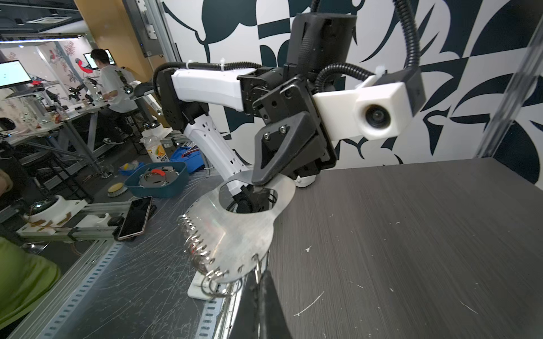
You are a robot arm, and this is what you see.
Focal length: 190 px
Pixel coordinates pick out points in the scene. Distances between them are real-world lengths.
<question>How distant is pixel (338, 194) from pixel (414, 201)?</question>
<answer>approximately 198 mm</answer>
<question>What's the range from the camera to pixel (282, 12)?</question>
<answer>approximately 535 mm</answer>
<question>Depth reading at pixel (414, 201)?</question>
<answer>approximately 537 mm</answer>
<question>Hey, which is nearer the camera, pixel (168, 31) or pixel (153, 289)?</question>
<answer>pixel (153, 289)</answer>
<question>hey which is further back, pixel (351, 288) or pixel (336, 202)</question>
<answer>pixel (336, 202)</answer>
